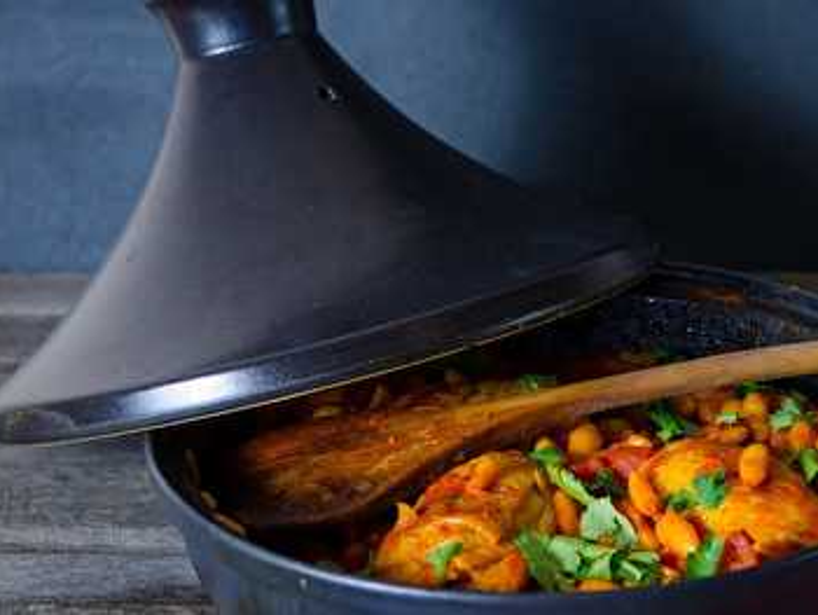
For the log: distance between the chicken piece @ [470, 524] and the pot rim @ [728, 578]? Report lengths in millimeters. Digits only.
111
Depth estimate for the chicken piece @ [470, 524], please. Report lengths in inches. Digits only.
30.2
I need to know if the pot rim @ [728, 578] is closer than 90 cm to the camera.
yes
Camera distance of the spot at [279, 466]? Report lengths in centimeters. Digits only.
83.3
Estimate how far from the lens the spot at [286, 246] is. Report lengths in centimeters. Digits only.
80.5
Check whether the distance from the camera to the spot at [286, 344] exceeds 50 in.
no
